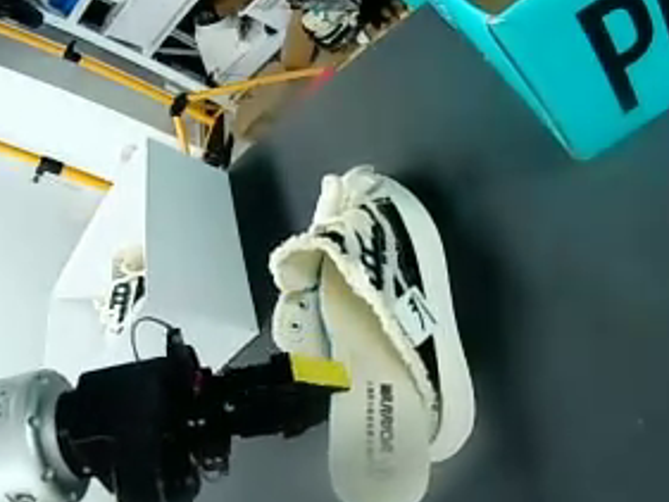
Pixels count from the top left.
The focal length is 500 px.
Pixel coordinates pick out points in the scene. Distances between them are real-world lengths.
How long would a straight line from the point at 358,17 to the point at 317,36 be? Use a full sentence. In the real scene, the point at 358,17 and the point at 317,36 are separated by 21 cm, point to point.
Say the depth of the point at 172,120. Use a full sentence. The point at 172,120 appears at a camera distance of 234 cm.
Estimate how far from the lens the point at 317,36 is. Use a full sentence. The depth of the point at 317,36 is 189 cm.
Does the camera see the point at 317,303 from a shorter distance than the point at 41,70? yep
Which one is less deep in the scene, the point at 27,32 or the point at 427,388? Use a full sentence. Of the point at 27,32 and the point at 427,388, the camera is closer to the point at 427,388.
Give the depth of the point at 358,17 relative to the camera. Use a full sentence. Looking through the camera, the point at 358,17 is about 174 cm away.
